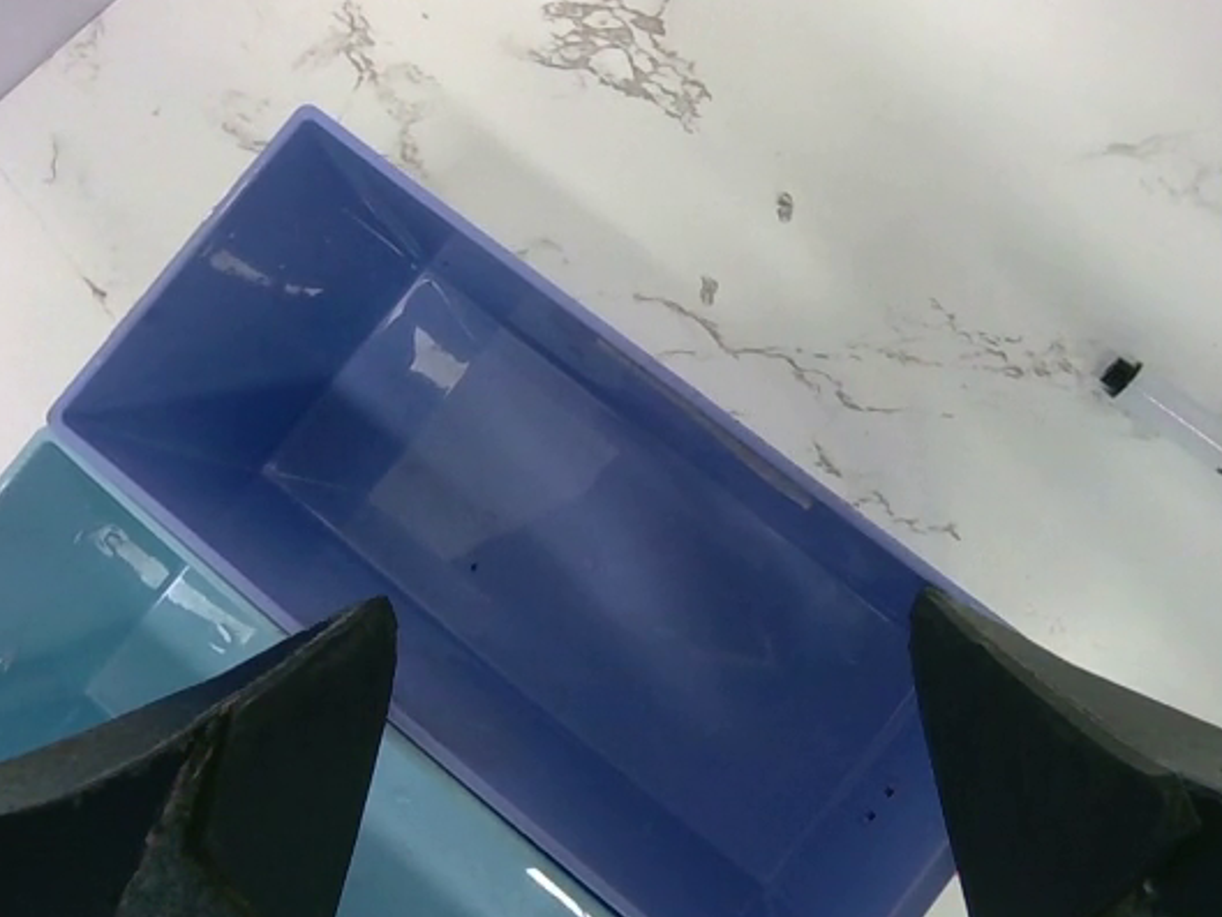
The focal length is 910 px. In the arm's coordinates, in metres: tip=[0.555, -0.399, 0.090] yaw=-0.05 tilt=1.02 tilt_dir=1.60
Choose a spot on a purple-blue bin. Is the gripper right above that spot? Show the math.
Purple-blue bin: pixel (654, 629)
Spot straight below the gripper: (686, 620)
Error right in the picture ≈ -0.007 m
Error up in the picture ≈ -0.001 m
Picture right, in the arm's axes = (cos(yaw), sin(yaw)) = (cos(-0.05), sin(-0.05)) = (0.999, -0.050)
Picture up, in the arm's axes = (-sin(yaw), cos(yaw)) = (0.050, 0.999)
Move = error right × picture right + error up × picture up = -0.007 × (0.999, -0.050) + (-0.001) × (0.050, 0.999) = (-0.007, -0.001) m
Goal = tip + move = (0.555, -0.399) + (-0.007, -0.001) = (0.548, -0.400) m
Distance to move = √((-0.007)² + (-0.001)²) = 0.007 m
Lined up (within 0.02 m)? 0.007 < 0.02, so yes
